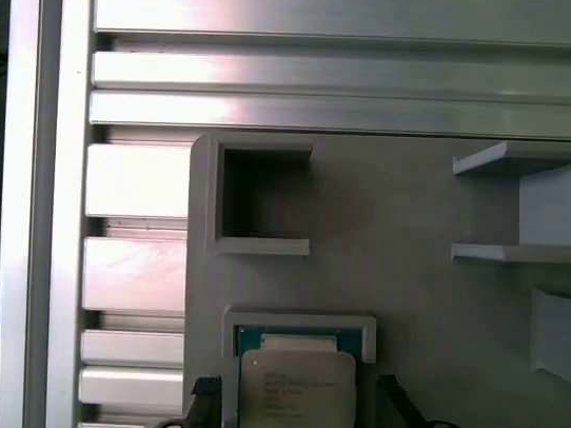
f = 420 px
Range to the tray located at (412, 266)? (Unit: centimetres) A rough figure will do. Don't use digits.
seventeen centimetres
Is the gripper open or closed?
It is open.
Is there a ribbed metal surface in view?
Yes, there is.
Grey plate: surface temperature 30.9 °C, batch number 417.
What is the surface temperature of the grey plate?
The grey plate's surface temperature is 30.9 °C.
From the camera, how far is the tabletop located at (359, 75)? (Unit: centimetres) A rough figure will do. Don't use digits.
eighteen centimetres
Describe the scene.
A grey plate with several raised, bracket-like holders rests on a shiny, ribbed metal surface. A computer chip with a metal top and a green edge sits in the holder near the bottom. Two dark gripper fingertips show at the bottom edge, one on either side of the chip.
